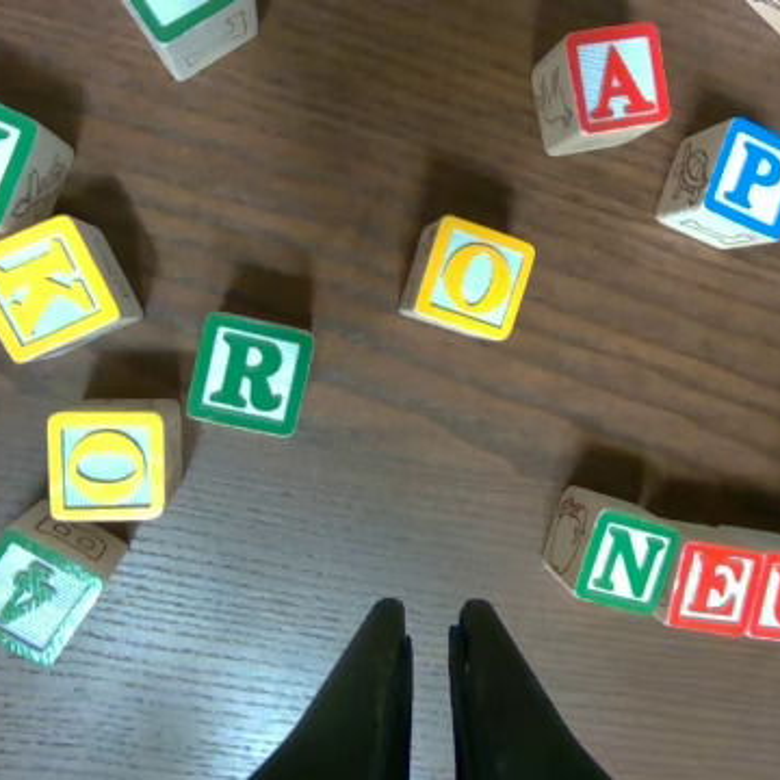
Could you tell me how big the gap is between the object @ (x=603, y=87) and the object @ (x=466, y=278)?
1.4 inches

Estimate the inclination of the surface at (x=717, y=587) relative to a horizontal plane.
0 degrees

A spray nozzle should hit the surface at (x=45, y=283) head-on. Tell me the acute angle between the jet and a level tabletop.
88 degrees

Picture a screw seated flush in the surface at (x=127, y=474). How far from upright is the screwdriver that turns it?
3 degrees

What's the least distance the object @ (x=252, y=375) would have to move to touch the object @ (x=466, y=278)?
1.0 inches

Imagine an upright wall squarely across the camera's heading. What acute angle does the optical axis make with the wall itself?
10 degrees

